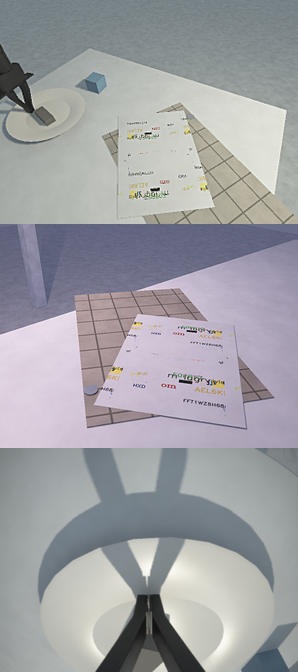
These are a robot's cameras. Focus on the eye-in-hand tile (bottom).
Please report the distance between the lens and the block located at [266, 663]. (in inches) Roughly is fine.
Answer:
Roughly 6 inches.
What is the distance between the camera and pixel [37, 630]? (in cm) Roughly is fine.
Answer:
I'd estimate 15 centimeters.
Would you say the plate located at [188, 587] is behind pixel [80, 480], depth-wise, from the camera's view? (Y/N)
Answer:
Y.
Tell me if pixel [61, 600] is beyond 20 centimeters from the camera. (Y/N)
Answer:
N.
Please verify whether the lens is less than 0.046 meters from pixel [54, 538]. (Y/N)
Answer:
N.
